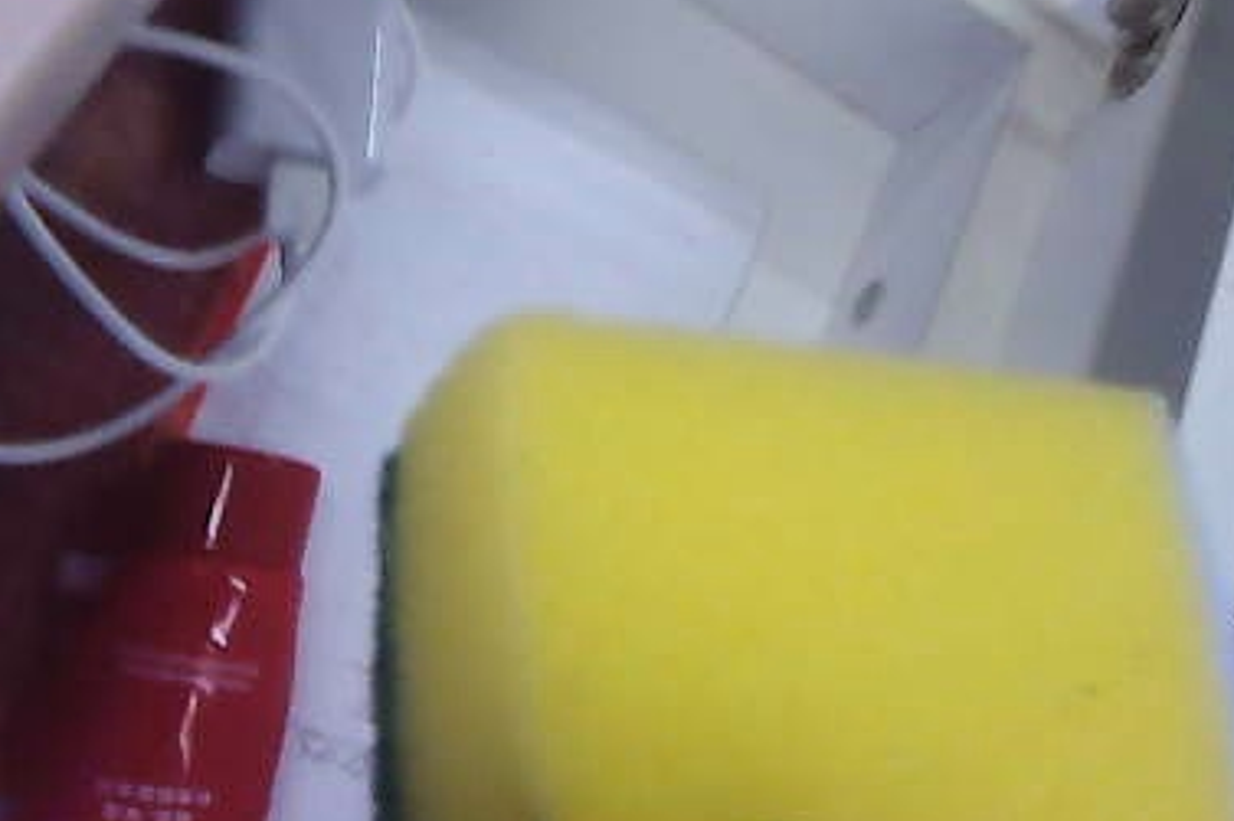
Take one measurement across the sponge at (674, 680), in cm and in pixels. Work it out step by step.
True size: about 7.1 cm
Edges: (374, 680), (1229, 680)
Size in pixels = 1229 - 374 = 855 px
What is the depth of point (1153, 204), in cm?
31.9
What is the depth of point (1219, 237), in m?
0.29
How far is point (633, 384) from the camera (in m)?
0.12
